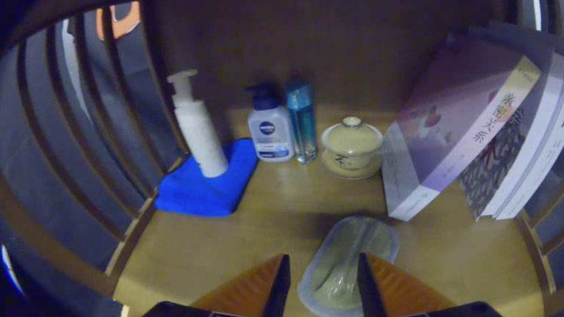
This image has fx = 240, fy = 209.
* **which farther the small white bottle located at (270, 131) or the lidded tea bowl located at (352, 150):** The small white bottle
* **which farther the white pump bottle located at (198, 130) or point (401, 175):** The white pump bottle located at (198, 130)
* **which farther the wooden countertop located at (198, 255) or the blue cloth located at (206, 188):** The blue cloth
* **which farther point (248, 134) or point (225, 292):** Point (248, 134)
* **which farther point (417, 133) or point (158, 231):** Point (158, 231)
